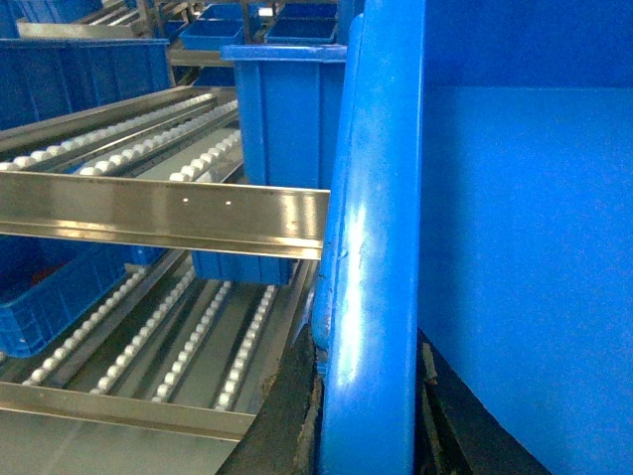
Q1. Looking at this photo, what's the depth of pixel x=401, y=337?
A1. 7.2 cm

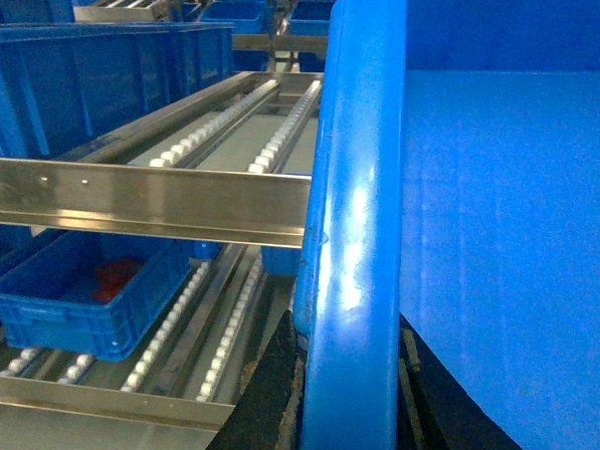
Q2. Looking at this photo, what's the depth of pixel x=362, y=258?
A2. 7.5 cm

